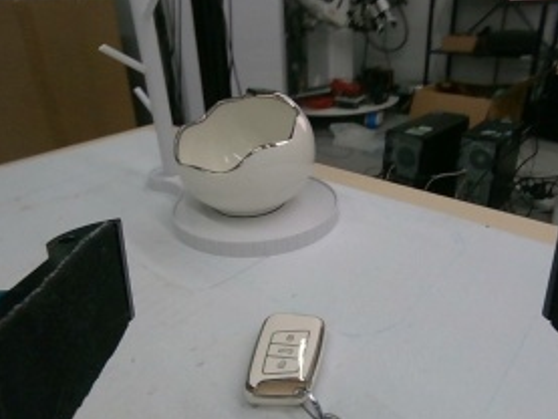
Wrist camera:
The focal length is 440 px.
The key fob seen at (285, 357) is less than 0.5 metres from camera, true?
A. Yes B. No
A
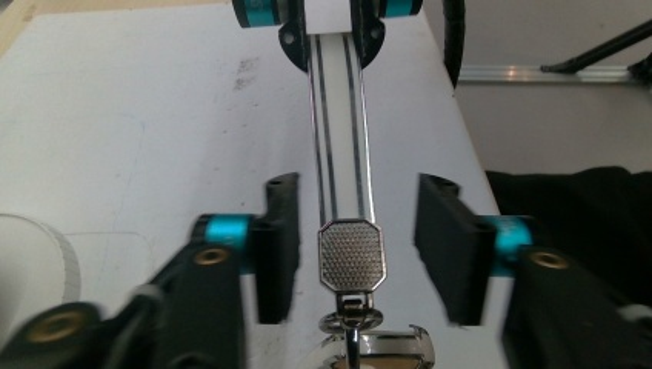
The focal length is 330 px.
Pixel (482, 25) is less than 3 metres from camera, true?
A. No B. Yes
B
